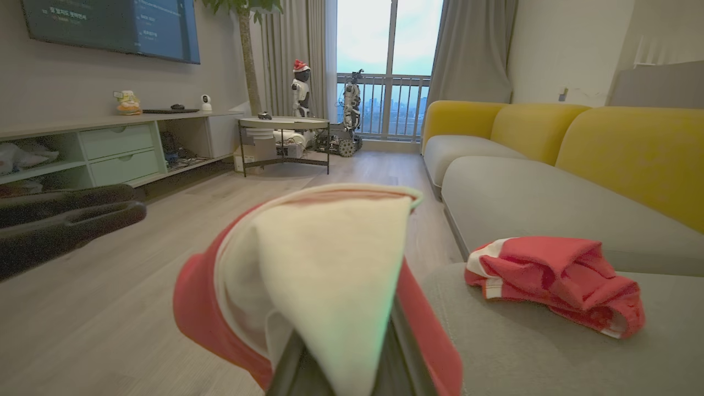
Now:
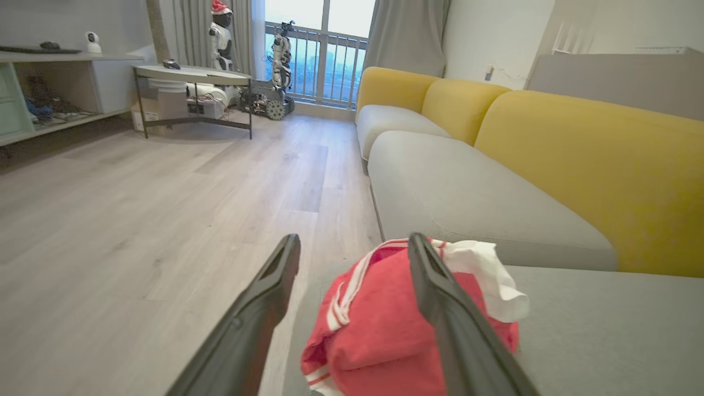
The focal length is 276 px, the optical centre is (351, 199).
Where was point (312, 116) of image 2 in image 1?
[379, 151]
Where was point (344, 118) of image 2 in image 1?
[409, 151]
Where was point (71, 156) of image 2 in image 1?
[191, 192]
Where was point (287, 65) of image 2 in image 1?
[357, 108]
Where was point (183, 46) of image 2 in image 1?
[270, 101]
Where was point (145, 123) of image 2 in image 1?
[244, 164]
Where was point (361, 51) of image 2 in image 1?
[424, 89]
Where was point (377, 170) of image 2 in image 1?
[455, 192]
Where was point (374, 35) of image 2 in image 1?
[436, 72]
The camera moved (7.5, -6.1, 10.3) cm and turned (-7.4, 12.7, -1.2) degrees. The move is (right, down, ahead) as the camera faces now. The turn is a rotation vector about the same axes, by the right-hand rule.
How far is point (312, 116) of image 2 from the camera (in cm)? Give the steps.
Same point in image 1: (379, 151)
Lens distortion: small
Without the rotation = (379, 151) rotated by (7.4, -12.7, 1.2) degrees = (319, 113)
Shift in x = 319 - 312 = 7 px, too small to triangulate
Depth by eye: about 358.4 cm
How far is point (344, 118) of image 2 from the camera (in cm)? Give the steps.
Same point in image 1: (409, 151)
Lens distortion: small
Without the rotation = (409, 151) rotated by (7.4, -12.7, 1.2) degrees = (349, 115)
Shift in x = 349 - 344 = 5 px, too small to triangulate
Depth by eye: about 369.9 cm
